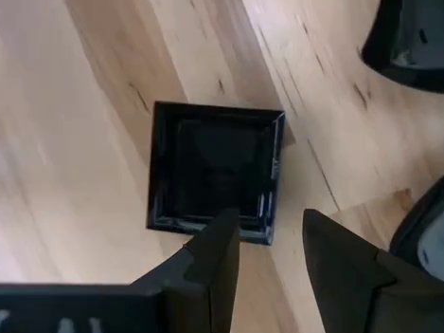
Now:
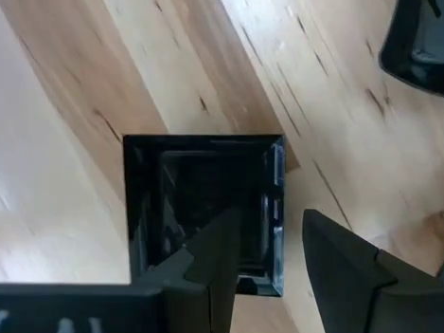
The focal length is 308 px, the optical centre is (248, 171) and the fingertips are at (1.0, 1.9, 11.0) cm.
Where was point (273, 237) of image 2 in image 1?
[267, 200]
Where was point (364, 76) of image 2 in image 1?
[353, 75]
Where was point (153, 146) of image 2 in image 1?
[177, 115]
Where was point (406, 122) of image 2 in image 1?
[383, 113]
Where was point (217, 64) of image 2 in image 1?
[235, 54]
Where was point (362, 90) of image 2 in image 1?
[349, 85]
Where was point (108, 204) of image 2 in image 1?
[132, 166]
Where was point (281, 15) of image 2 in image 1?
[291, 22]
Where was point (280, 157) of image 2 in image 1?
[280, 130]
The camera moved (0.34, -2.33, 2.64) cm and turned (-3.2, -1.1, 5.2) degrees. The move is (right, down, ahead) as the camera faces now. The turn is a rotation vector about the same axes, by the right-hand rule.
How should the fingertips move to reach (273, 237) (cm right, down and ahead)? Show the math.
Match in image 1: (267, 200)
Lens distortion: small
Corrected for the turn = (267, 200) rotated by (3.2, 1.1, -5.2) degrees = (275, 181)
Disparity in y = 181 - 237 = -56 px
Pixels from centre = 181 - 171 = 10 px
Depth = (focal length * move down - pixels from centre * move ahead) / disparity = (308 * (-2.33) - 10 * 2.64) / (-56) = (-717.64 - 26.4) / (-56) = -744.04 / (-56) = 13.3 cm
Right of the camera = (x - centre x) * depth / focal length = (273 - 248) * 13.3 / 308 = 1.1 cm
Down from the camera = (y - centre y) * depth / focal length = (237 - 171) * 13.3 / 308 = 2.9 cm
Offset = (right, down, depth) - fingertips = (1.1, 2.9, 13.3) - (1.0, 1.9, 11.0) = (0.1, 1.0, 2.3) cm
Between the fingers? no
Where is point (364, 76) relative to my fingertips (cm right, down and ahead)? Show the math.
Match in image 1: (353, 75)
Lens distortion: small
Corrected for the turn = (353, 75) rotated by (3.2, 1.1, -5.2) degrees = (352, 45)
Disparity in y = 45 - 76 = -31 px
Pixels from centre = 45 - 171 = -126 px
Depth = (focal length * move down - pixels from centre * move ahead) / disparity = (308 * (-2.33) - (-126) * 2.64) / (-31) = (-717.64 - (-332.64)) / (-31) = -385 / (-31) = 12.4 cm
Right of the camera = (x - centre x) * depth / focal length = (364 - 248) * 12.4 / 308 = 4.7 cm
Down from the camera = (y - centre y) * depth / focal length = (76 - 171) * 12.4 / 308 = -3.8 cm
Offset = (right, down, depth) - fingertips = (4.7, -3.8, 12.4) - (1.0, 1.9, 11.0) = (3.7, -5.7, 1.4) cm
Between the fingers? no
